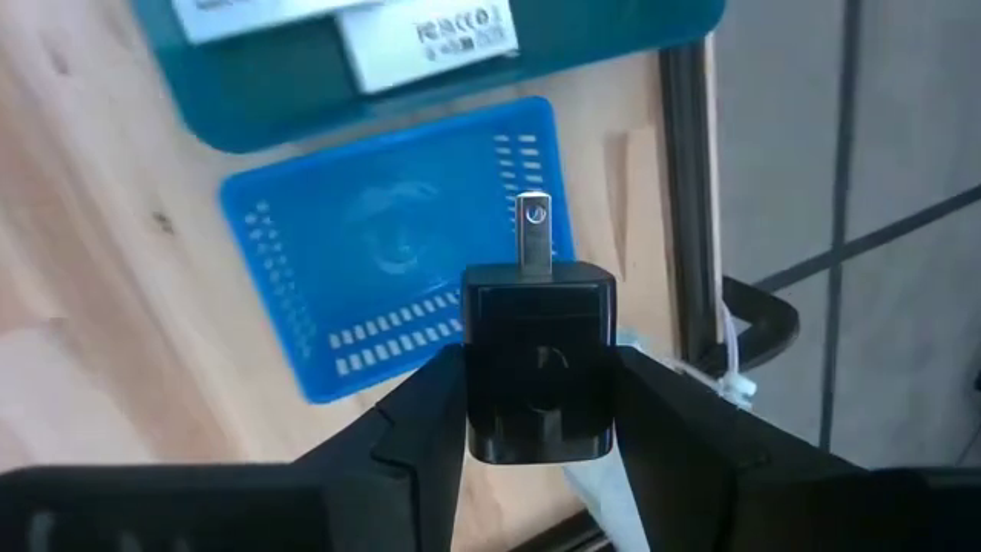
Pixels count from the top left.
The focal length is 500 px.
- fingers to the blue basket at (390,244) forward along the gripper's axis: 179 millimetres
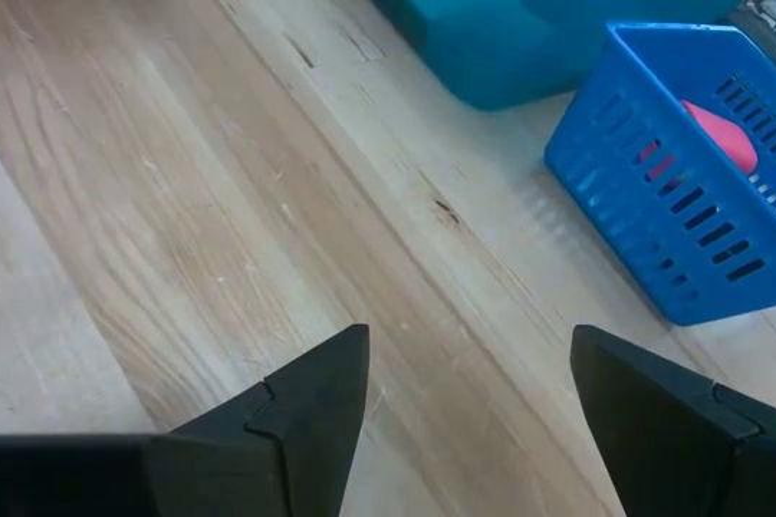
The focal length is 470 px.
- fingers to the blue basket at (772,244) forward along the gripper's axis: 37 millimetres
